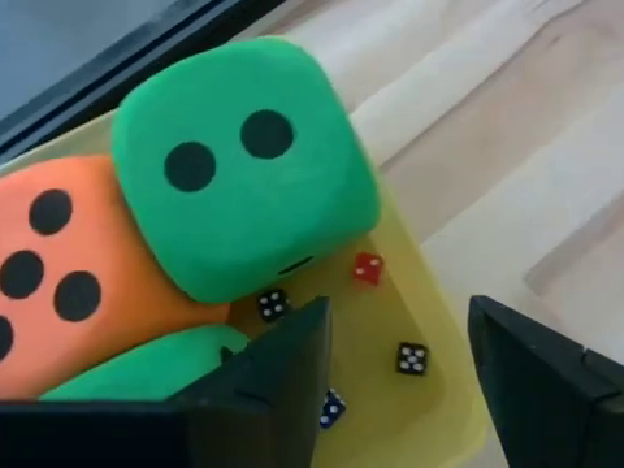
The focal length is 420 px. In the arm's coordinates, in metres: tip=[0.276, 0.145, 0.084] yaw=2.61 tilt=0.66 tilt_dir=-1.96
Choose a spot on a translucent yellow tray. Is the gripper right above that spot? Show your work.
Translucent yellow tray: pixel (450, 382)
Going straight down, the gripper lands at: (410, 338)
Error right in the picture ≈ 0.018 m
Error up in the picture ≈ -0.021 m
Picture right, in the arm's axes = (cos(yaw), sin(yaw)) = (cos(2.61), sin(2.61)) = (-0.862, 0.507)
Picture up, in the arm's axes = (-sin(yaw), cos(yaw)) = (-0.507, -0.862)
Move = error right * picture right + error up * picture up = 0.018 * (-0.862, 0.507) + (-0.021) * (-0.507, -0.862) = (-0.005, 0.027) m
Target = tip + move = (0.276, 0.145) + (-0.005, 0.027) = (0.271, 0.172) m
Length of the move = sqrt((-0.005)^2 + 0.027^2) = 0.027 m
Lined up (within 0.02 m)? 0.027 >= 0.02, so no
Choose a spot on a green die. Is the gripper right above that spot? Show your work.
Green die: pixel (245, 164)
Going straight down, the gripper lands at: (410, 338)
Error right in the picture ≈ -0.050 m
Error up in the picture ≈ 0.050 m
Picture right, in the arm's axes = (cos(yaw), sin(yaw)) = (cos(2.61), sin(2.61)) = (-0.862, 0.507)
Picture up, in the arm's axes = (-sin(yaw), cos(yaw)) = (-0.507, -0.862)
Move = error right * picture right + error up * picture up = -0.050 * (-0.862, 0.507) + 0.050 * (-0.507, -0.862) = (0.018, -0.068) m
Target = tip + move = (0.276, 0.145) + (0.018, -0.068) = (0.294, 0.077) m
Length of the move = sqrt(0.018^2 + (-0.068)^2) = 0.070 m
Lined up (within 0.02 m)? 0.070 >= 0.02, so no
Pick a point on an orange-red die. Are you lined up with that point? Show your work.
Orange-red die: pixel (29, 265)
Going straight down, the gripper lands at: (410, 338)
Error right in the picture ≈ -0.129 m
Error up in the picture ≈ 0.019 m
Picture right, in the arm's axes = (cos(yaw), sin(yaw)) = (cos(2.61), sin(2.61)) = (-0.862, 0.507)
Picture up, in the arm's axes = (-sin(yaw), cos(yaw)) = (-0.507, -0.862)
Move = error right * picture right + error up * picture up = -0.129 * (-0.862, 0.507) + 0.019 * (-0.507, -0.862) = (0.102, -0.082) m
Target = tip + move = (0.276, 0.145) + (0.102, -0.082) = (0.378, 0.063) m
Length of the move = sqrt(0.102^2 + (-0.082)^2) = 0.131 m
Lined up (within 0.02 m)? 0.131 >= 0.02, so no
